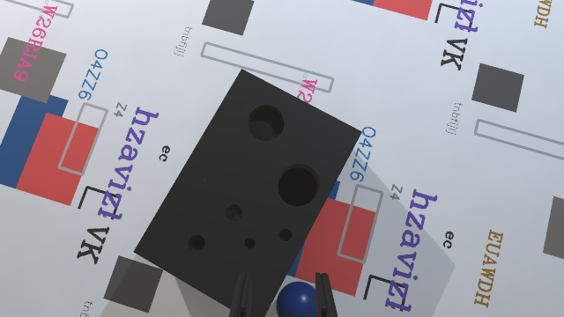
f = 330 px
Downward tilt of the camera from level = 82 degrees
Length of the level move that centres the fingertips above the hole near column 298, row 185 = 4.6 centimetres
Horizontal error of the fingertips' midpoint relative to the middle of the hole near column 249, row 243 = 2.8 centimetres
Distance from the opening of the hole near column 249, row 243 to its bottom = 0.7 centimetres
